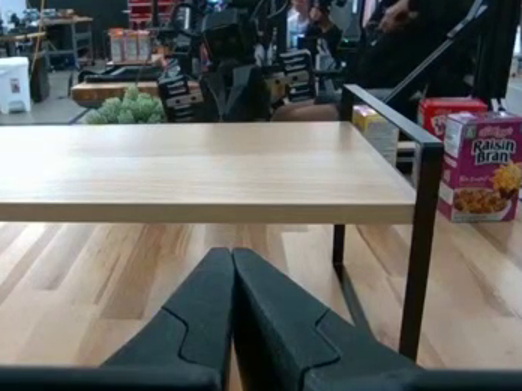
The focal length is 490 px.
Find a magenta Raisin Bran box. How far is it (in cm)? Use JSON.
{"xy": [485, 137], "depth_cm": 54.3}
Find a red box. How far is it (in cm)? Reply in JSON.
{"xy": [435, 108], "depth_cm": 62.9}
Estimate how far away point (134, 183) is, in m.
0.31
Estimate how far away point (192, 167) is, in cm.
33.8
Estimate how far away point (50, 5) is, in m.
3.67
